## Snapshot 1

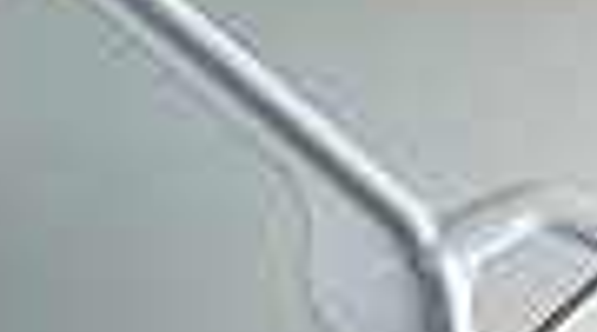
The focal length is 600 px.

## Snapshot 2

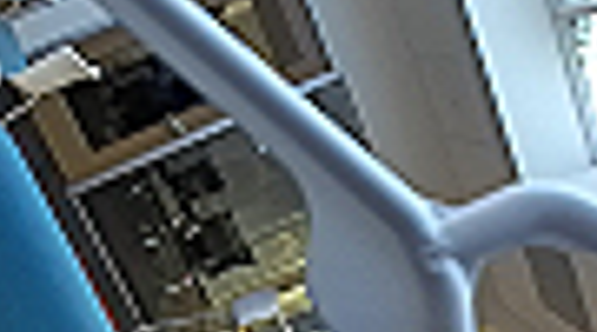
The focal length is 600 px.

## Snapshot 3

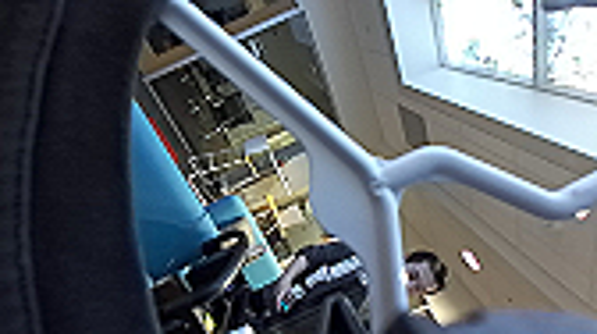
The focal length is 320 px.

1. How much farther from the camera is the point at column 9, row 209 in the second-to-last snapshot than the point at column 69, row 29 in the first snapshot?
90.5 cm.
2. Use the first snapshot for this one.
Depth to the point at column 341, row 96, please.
28.5 cm.
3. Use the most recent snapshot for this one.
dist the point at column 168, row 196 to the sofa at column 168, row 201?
1.5 cm.
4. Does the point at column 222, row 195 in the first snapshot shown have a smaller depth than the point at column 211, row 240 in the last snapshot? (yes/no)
Yes.
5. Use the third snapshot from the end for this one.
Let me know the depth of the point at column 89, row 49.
27.6 cm.
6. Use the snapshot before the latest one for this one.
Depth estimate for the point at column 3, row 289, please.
117.4 cm.
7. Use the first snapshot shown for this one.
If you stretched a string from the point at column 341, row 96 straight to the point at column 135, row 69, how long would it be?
9.6 cm.
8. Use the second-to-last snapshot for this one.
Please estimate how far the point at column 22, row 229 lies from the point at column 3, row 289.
12.9 cm.
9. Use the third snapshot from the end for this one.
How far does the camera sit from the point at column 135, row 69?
27.7 cm.
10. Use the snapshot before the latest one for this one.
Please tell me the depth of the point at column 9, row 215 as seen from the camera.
118.0 cm.
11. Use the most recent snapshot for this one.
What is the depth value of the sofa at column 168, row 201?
123.8 cm.
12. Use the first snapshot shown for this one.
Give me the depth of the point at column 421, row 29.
29.2 cm.
